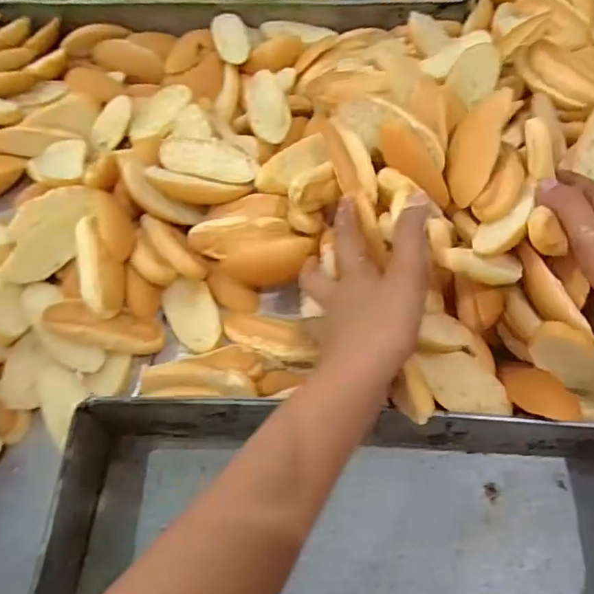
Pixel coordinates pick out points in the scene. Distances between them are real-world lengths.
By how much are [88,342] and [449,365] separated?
0.28 m

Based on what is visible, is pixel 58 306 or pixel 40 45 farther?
pixel 40 45

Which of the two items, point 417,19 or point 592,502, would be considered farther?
point 417,19

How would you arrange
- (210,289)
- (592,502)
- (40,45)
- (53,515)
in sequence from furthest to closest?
(40,45)
(210,289)
(592,502)
(53,515)

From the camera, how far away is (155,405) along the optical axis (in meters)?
0.40

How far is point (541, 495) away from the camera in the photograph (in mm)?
398

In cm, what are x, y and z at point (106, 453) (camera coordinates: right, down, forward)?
(-14.7, 12.1, 42.9)

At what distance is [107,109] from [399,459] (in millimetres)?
453

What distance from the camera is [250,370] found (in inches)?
17.30

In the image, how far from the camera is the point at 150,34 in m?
0.64

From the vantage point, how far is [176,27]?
0.64 meters

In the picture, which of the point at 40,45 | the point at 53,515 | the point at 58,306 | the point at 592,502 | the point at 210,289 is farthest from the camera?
the point at 40,45

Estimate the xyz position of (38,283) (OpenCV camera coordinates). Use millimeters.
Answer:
(-220, -12, 475)

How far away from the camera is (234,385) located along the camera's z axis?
1.379 ft

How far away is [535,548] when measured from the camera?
381 millimetres

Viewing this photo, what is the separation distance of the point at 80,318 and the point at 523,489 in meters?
0.37

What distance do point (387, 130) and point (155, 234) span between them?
0.724 feet

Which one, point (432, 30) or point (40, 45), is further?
point (40, 45)

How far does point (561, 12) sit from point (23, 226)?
0.61 m

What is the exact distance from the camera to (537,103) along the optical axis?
47.5 centimetres

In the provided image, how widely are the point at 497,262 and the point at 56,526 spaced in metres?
0.34

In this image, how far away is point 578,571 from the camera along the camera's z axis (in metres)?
0.38

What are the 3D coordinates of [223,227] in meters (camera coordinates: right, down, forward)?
(-0.063, -0.060, 0.469)
